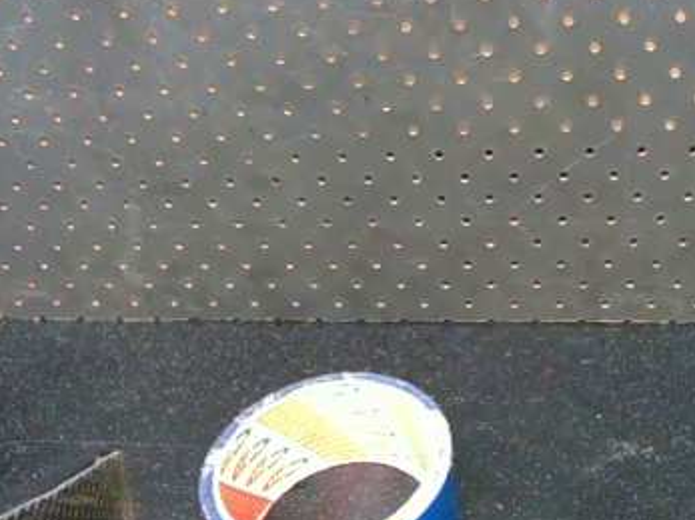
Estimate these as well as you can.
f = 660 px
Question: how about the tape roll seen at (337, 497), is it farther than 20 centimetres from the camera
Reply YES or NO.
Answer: YES

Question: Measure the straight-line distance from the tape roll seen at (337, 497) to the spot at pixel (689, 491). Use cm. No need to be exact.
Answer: 15 centimetres

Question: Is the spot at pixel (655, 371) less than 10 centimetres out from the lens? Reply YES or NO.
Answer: NO

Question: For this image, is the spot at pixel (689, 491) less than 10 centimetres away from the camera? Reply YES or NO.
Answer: NO

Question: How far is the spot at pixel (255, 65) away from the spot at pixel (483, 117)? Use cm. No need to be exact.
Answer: 12 centimetres

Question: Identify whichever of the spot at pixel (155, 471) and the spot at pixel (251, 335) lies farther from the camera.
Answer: the spot at pixel (251, 335)

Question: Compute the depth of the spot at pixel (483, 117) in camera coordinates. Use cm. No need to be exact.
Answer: 32 centimetres

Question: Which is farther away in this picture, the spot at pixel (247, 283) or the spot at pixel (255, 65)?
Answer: the spot at pixel (247, 283)

